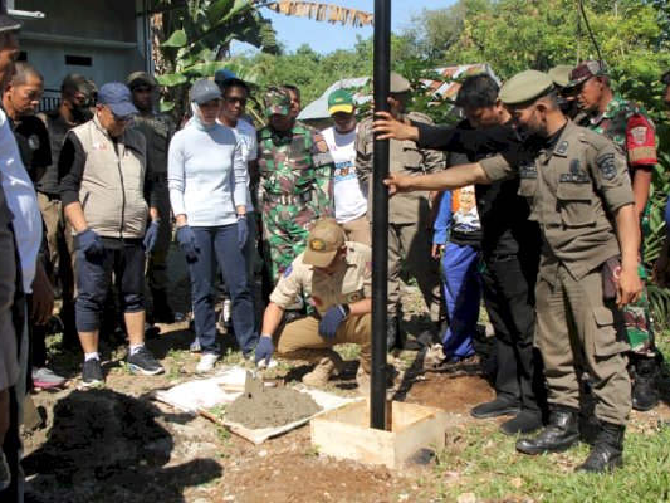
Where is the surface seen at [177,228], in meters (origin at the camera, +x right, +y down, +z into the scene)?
(-1.19, -0.18, 5.66)

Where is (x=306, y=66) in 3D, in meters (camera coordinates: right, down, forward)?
(-1.83, -11.75, 47.46)

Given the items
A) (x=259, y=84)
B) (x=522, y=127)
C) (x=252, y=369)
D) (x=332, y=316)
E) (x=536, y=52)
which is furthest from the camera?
(x=536, y=52)

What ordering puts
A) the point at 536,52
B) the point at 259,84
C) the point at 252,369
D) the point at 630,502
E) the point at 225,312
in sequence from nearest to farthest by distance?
1. the point at 630,502
2. the point at 252,369
3. the point at 225,312
4. the point at 259,84
5. the point at 536,52

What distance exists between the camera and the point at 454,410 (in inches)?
191

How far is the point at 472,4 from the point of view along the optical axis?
50243 millimetres

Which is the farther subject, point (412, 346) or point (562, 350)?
point (412, 346)

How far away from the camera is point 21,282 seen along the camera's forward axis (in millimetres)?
2455

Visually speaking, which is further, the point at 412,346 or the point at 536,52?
the point at 536,52

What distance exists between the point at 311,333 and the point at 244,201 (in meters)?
1.38

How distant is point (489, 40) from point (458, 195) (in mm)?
32382

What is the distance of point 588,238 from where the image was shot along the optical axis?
12.2ft

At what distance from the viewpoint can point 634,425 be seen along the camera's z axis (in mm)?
4503

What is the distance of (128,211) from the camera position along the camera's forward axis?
5452mm

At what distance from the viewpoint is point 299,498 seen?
3560mm

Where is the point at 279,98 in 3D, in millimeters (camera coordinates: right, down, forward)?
(-452, -1246, 6111)

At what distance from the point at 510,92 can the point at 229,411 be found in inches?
99.4

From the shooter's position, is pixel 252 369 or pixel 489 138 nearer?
pixel 489 138

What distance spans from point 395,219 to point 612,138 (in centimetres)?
200

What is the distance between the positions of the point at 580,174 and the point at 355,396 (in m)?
2.21

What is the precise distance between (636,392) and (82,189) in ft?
13.2

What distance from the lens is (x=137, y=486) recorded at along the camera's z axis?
3812mm

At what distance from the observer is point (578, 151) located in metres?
3.71
